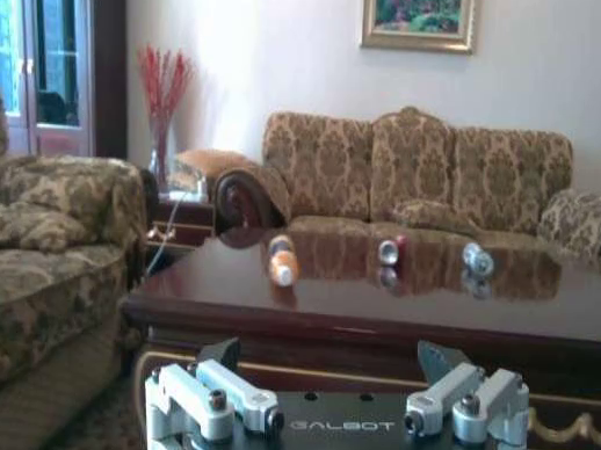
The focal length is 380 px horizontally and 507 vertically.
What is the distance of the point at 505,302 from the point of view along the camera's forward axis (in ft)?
2.799

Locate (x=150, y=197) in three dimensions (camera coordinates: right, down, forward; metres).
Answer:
(-0.650, -0.089, 1.629)

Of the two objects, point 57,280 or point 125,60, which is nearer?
point 57,280

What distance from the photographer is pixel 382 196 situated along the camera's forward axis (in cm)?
246.2

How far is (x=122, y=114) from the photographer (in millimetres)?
2870

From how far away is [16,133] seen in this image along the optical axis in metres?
2.590

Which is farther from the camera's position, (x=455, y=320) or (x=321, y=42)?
(x=321, y=42)

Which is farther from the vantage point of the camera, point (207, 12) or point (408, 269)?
point (207, 12)

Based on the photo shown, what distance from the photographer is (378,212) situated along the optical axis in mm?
2458

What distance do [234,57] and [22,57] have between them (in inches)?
55.35

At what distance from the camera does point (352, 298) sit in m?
0.817

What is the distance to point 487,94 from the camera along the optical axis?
2673 millimetres

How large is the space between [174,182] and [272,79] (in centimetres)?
92.5

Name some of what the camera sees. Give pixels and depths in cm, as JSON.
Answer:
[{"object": "tube", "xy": [281, 262], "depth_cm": 83.1}]

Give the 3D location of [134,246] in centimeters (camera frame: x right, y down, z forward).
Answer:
(-64.5, 6.2, 145.8)

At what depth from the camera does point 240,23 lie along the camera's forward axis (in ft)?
9.202

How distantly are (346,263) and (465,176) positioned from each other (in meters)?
1.676

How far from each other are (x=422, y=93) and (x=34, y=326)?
2538 millimetres
